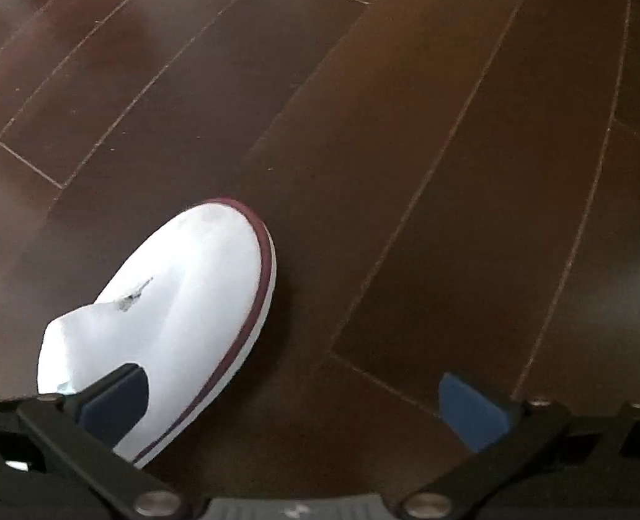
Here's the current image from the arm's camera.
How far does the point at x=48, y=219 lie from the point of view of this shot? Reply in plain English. The point at x=48, y=219 lies at roughly 13.0 inches from the camera.
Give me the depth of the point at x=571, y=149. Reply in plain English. From the viewpoint of this photo, the point at x=571, y=149 is 13.7 inches away.
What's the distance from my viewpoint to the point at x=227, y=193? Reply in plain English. The distance between the camera and the point at x=227, y=193 comes out to 13.1 inches.
